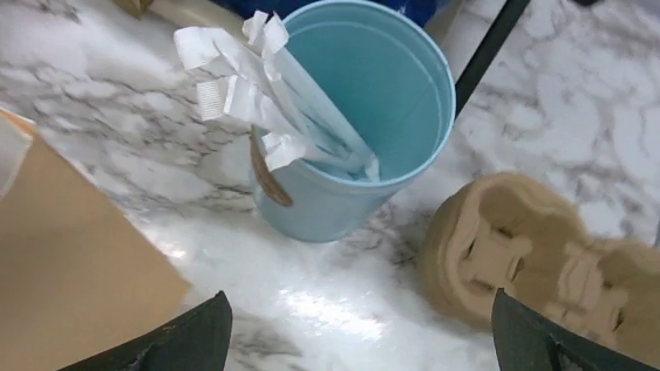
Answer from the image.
With the light-blue cup at [393, 112] as the goal, is the required motion of the tan moulded cup carrier at [556, 267] to the left or to the right in the image?
=> Left
To get to the tan moulded cup carrier at [556, 267], what vertical direction in the photo does the light-blue cup at [393, 112] need to move in?
=> Down
